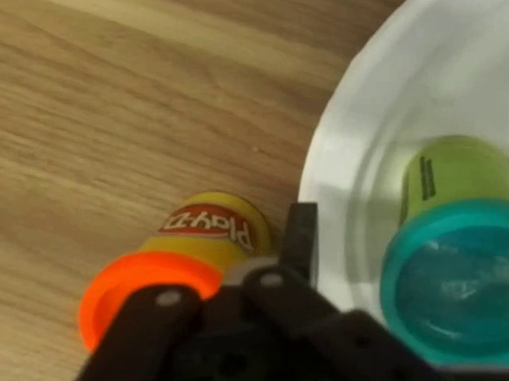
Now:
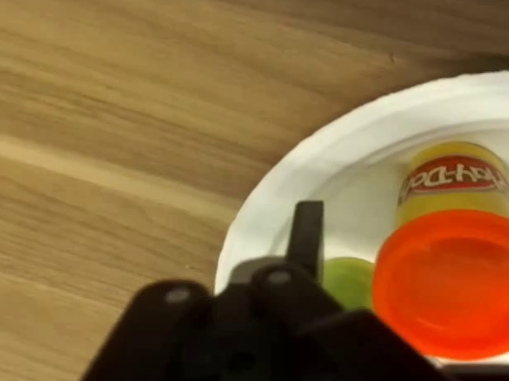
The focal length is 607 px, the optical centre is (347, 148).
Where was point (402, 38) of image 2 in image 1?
out of view
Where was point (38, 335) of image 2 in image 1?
[56, 252]
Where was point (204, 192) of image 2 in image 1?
[289, 44]
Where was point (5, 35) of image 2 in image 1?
out of view
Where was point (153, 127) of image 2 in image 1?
out of view
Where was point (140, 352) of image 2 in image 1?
on the gripper
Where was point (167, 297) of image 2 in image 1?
on the gripper
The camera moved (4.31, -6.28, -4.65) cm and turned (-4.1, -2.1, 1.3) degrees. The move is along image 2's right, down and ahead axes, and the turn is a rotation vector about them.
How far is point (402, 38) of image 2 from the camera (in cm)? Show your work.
Match in image 1: out of view, so can't triangulate
Depth by eye ≈ 19.4 cm
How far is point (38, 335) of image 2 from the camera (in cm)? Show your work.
Match in image 1: (56, 252)
Lens distortion: small
With the camera's turn undone = (56, 252) rotated by (4.1, 2.1, -1.3) degrees = (87, 213)
Disparity in y = 213 − 335 = -122 px
Pixels from centre = 213 − 148 = 65 px
Depth = (focal length × move down − pixels from centre × move ahead) / disparity = (607 × (-6.28) − 65 × (-4.65)) / (-122) = (-3811.96 − (-302.25)) / (-122) = -3509.71 / (-122) = 28.8 cm
